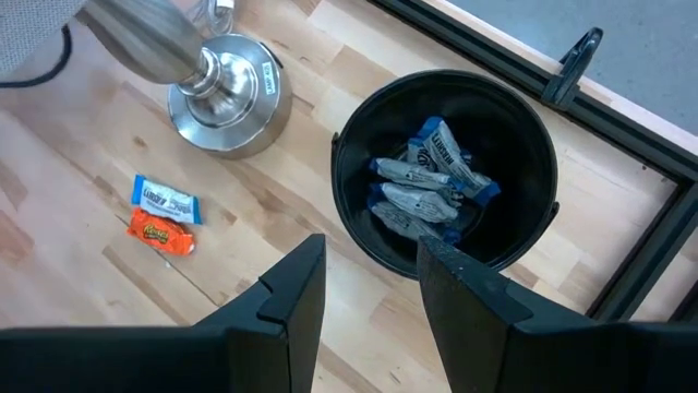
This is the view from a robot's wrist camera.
<question>From the camera's view, to sweep the black cup at (444, 169) away from the gripper, do you sweep to the left?</question>
<answer>no</answer>
<question>Suppose the image is cut down the middle and the two halves trade places. Would the blue-and-white bar at (167, 202) then sit in the right-hand half?</question>
<answer>yes</answer>
<question>Would telling the robot to swing its gripper leftward in the camera frame send it away from it or toward it, with respect to the black cup at (444, 169)?</question>
<answer>away from it</answer>
<question>Should a centred tool travel towards or away from the left side of the frame to grab the blue-and-white bar at (167, 202)?</question>
<answer>towards</answer>
